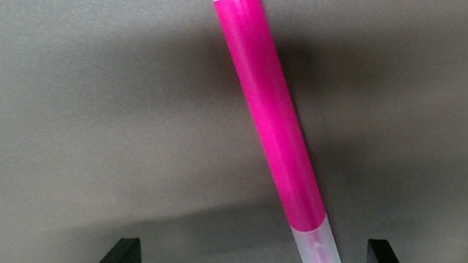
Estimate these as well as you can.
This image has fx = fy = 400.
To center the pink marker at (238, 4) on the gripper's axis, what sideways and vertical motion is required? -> You'd go 0.1 inches left and 3.8 inches up.
